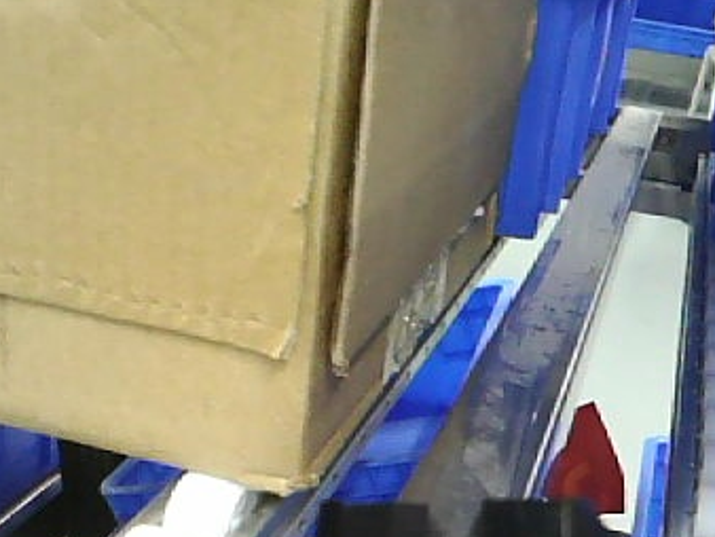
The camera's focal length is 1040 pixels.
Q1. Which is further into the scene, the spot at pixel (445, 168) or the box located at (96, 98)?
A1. the spot at pixel (445, 168)

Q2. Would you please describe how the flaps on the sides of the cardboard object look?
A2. The flaps are folded down flat against its sides.

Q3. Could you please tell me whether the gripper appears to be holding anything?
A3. No, the dark gripper tips at the bottom edge don't appear to be holding anything.

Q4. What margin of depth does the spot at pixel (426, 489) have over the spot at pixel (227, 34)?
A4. 0.066 m

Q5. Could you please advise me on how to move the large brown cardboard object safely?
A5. Please support it from underneath or on opposite sides rather than pulling on its loose flaps, which could tear or swing open.

